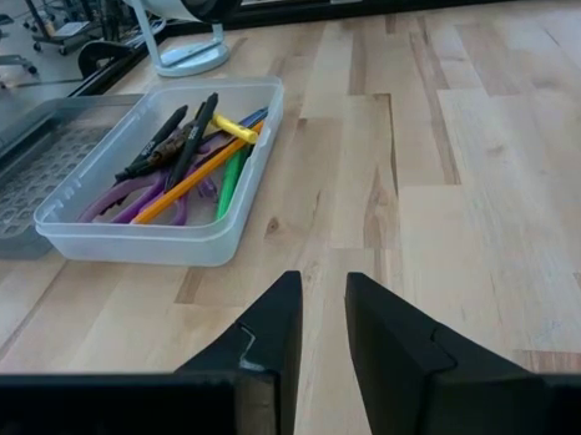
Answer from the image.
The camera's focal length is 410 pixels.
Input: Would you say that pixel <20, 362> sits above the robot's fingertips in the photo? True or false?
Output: False
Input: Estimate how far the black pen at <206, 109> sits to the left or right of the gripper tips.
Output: Left 80 mm
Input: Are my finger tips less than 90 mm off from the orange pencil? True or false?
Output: False
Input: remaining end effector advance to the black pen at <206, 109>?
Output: 263 mm
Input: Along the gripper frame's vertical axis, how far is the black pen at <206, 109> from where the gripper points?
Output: Up 25 mm
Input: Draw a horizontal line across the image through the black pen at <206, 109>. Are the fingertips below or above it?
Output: Below
